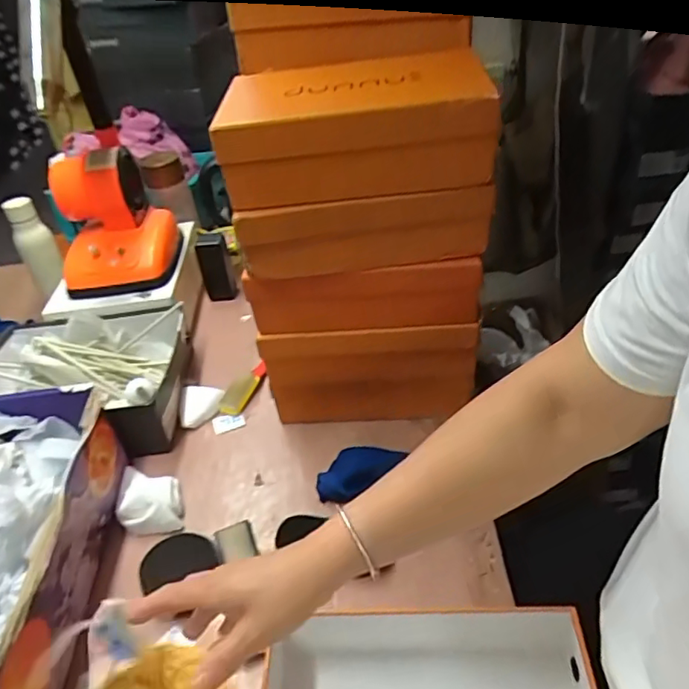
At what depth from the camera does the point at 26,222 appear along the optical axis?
102.9 cm

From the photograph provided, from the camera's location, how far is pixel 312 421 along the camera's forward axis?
2.770 ft

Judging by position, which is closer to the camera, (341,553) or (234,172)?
(341,553)

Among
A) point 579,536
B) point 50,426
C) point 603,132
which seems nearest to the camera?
point 579,536

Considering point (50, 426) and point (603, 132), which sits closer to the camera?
point (50, 426)

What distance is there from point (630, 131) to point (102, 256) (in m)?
1.065

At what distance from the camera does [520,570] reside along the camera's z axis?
1.877 ft

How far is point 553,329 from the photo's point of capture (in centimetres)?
155.3

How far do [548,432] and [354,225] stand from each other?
0.341 meters

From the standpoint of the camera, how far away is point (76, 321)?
94.1 cm

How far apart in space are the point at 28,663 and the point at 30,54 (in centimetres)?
67.3

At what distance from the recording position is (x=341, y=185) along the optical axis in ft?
1.992

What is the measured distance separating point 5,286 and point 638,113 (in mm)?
1323

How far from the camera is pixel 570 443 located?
40.1cm

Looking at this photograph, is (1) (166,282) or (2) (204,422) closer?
(2) (204,422)

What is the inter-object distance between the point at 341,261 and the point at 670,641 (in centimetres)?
47.2

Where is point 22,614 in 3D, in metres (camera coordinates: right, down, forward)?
(-0.291, 0.244, 0.518)

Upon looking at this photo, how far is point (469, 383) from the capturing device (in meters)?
0.791

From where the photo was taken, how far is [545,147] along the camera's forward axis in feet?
4.093

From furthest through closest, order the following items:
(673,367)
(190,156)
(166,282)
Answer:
1. (190,156)
2. (166,282)
3. (673,367)

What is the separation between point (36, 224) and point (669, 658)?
1097mm

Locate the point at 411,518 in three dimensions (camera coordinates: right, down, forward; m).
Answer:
(0.048, 0.125, 0.412)

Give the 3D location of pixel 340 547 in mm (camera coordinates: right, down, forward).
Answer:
(-3, 145, 409)
